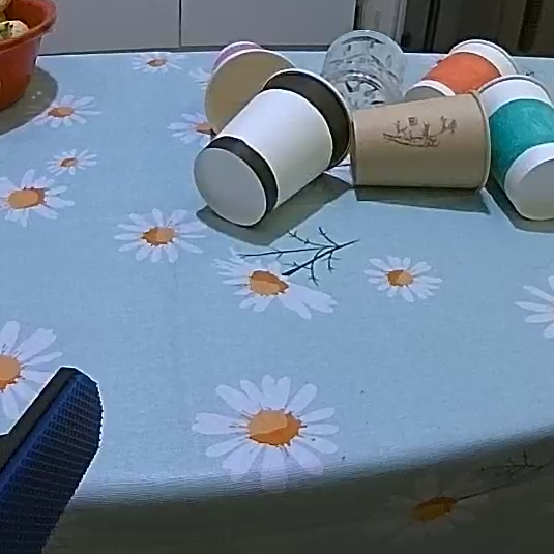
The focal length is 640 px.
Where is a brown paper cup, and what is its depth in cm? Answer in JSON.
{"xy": [417, 146], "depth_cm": 41.3}
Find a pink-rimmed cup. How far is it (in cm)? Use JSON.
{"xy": [235, 82], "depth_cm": 44.7}
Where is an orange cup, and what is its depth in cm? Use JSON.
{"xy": [464, 69], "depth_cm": 50.3}
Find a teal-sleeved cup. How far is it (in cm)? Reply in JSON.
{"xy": [531, 146], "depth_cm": 41.2}
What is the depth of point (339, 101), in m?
0.413
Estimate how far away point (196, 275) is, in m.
0.342
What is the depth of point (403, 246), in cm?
38.8
